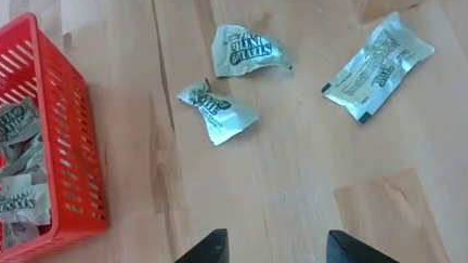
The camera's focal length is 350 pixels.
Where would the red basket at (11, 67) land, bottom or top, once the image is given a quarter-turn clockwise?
top
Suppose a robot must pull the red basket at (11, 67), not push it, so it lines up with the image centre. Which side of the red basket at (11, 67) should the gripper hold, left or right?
right
